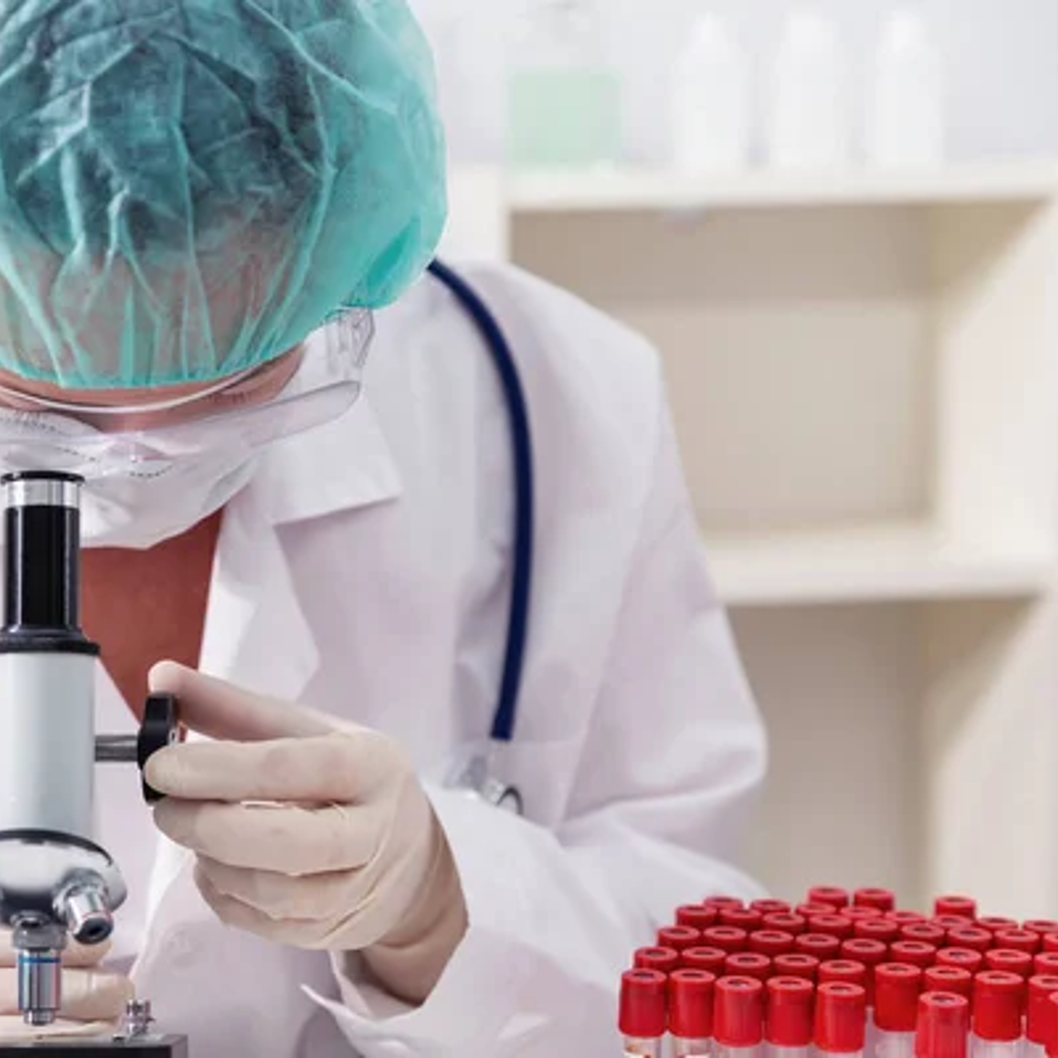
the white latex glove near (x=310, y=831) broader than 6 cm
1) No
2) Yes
2
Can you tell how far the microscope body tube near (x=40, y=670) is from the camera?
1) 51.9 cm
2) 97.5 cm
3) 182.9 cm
2
